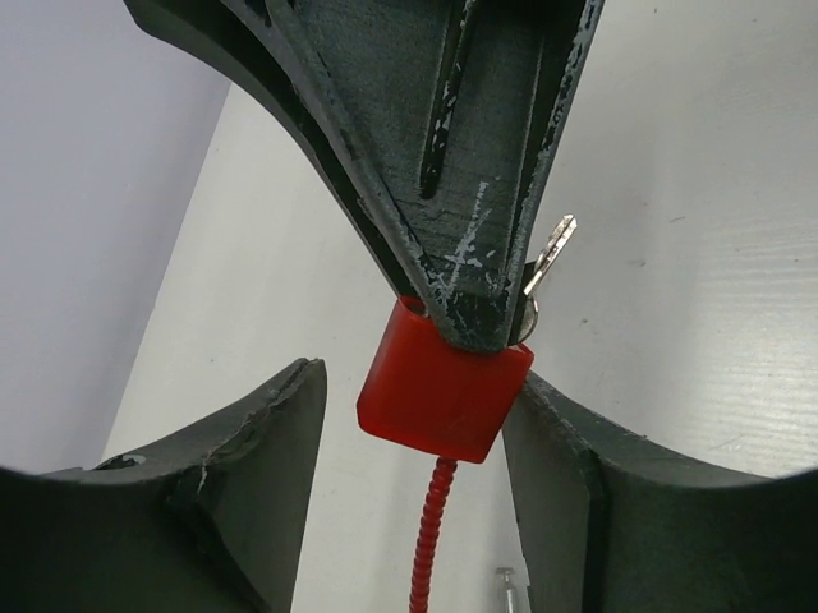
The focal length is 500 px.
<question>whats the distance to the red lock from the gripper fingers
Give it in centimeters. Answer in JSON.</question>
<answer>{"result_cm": 3.9}</answer>
